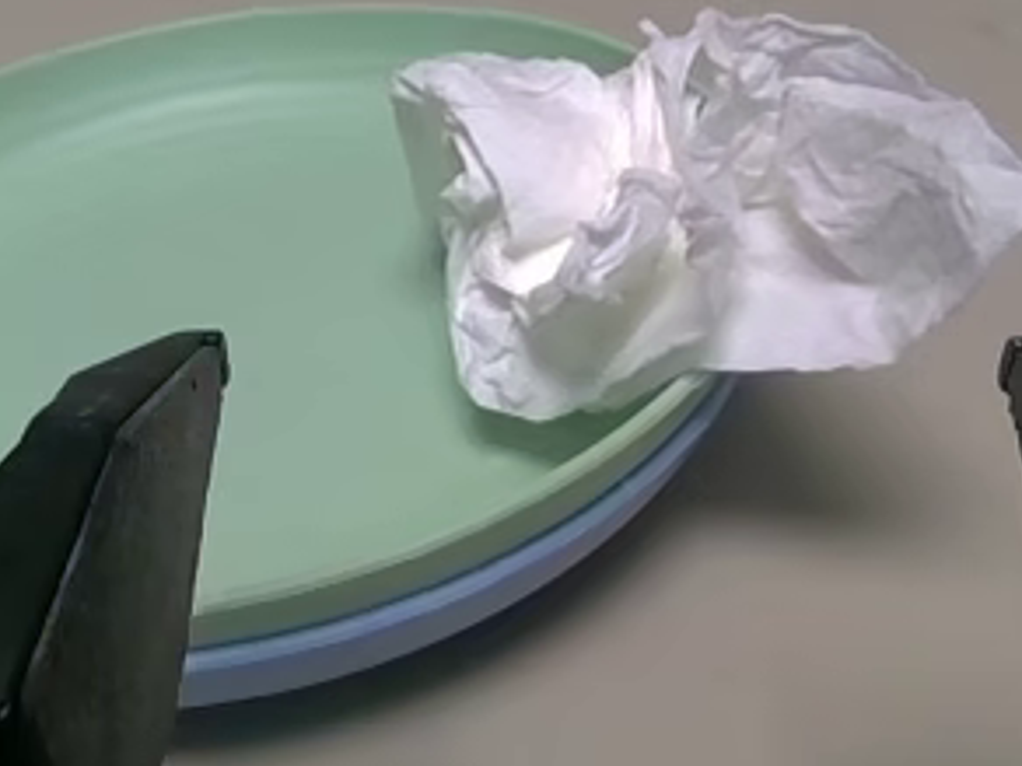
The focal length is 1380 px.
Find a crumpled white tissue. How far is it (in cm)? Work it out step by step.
Location: (712, 194)
Opposite edges: (445, 247), (1011, 152)
Size in pixels = sqrt((1011 - 445)**2 + (247 - 152)**2) = 574 px
Physical size ~ 7.6 cm
Distance from the camera = focal length * physical size / size in pixels = 1380 * 7.6 / 574 = 18.3 cm
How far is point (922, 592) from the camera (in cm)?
19.7
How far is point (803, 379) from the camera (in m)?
0.240
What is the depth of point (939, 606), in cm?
19.5
